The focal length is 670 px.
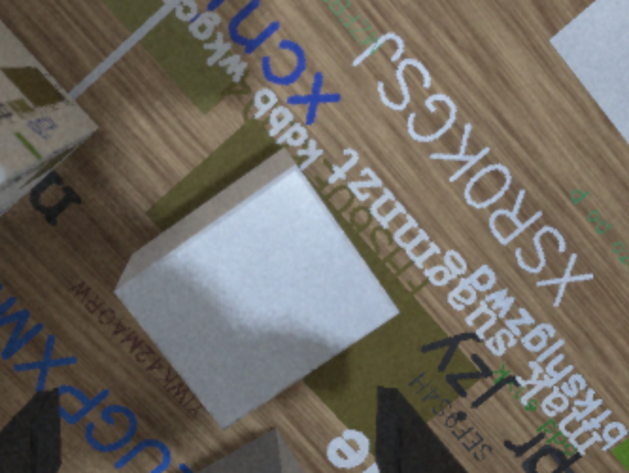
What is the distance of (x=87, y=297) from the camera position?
171mm

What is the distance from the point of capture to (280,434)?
0.188 m

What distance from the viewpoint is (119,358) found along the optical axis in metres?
0.177

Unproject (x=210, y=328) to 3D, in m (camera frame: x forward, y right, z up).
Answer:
(0.146, -0.023, -0.020)

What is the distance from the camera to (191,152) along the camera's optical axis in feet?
0.543

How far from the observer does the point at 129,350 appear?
0.177m

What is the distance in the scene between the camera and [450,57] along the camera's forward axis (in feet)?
0.551

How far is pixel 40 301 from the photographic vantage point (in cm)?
17.0

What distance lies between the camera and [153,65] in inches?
6.25

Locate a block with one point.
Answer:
(254, 290)

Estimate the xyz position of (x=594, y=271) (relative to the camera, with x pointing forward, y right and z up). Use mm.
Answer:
(188, 73, -9)
